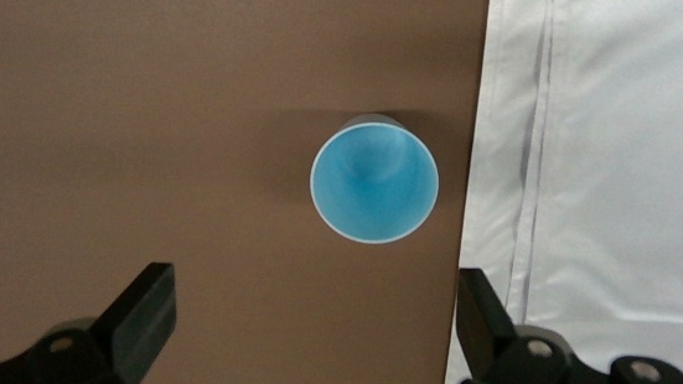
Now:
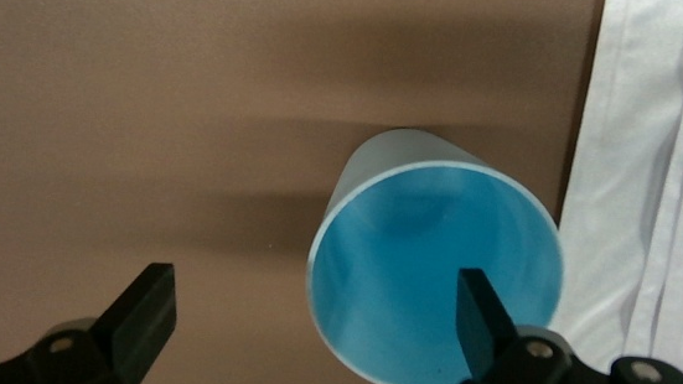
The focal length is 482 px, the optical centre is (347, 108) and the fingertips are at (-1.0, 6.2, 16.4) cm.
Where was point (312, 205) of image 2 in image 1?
[307, 162]
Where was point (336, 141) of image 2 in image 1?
[324, 124]
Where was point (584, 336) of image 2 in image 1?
[489, 240]
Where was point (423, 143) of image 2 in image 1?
[380, 118]
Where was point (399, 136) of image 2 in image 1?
[365, 117]
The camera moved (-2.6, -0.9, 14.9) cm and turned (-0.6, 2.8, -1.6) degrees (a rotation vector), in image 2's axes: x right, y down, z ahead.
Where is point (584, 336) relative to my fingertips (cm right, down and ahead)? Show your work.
Match in image 1: (489, 240)
Lens distortion: small
Corrected for the turn = (489, 240) rotated by (0.6, -2.8, 1.6) degrees = (460, 236)
Shift in x = 460 - 584 = -124 px
Pixels from centre = 460 - 347 = 113 px
Depth = (focal length × move right - pixels from centre × move ahead) / shift = (482 × (-2.6) - 113 × 14.9) / (-124) = (-1253.2 - 1683.7) / (-124) = -2936.9 / (-124) = 23.7 cm
Right of the camera ≈ 11.8 cm
Down from the camera ≈ 11.3 cm
From the fingertips = (right, down, depth) - fingertips = (11.8, 11.3, 23.7) - (-1.0, 6.2, 16.4) = (12.8, 5.1, 7.3) cm
Between the fingers? no
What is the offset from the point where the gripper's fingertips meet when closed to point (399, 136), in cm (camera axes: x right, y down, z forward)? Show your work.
Match in image 1: (365, 117)
Lens distortion: small
Corrected for the turn = (365, 117) rotated by (0.6, -2.8, 1.6) degrees = (341, 112)
Shift in x = 341 - 399 = -58 px
Pixels from centre = 341 - 347 = -6 px
Depth = (focal length × move right - pixels from centre × move ahead) / shift = (482 × (-2.6) - (-6) × 14.9) / (-58) = (-1253.2 - (-89.4)) / (-58) = -1163.8 / (-58) = 20.1 cm
Right of the camera = (x - centre x) × depth / focal length = (399 - 347) × 20.1 / 482 = 2.2 cm
Down from the camera = (y - centre y) × depth / focal length = (136 - 108) × 20.1 / 482 = 1.2 cm
From the fingertips = (right, down, depth) - fingertips = (2.2, 1.2, 20.1) - (-1.0, 6.2, 16.4) = (3.2, -5.0, 3.7) cm
Between the fingers? no
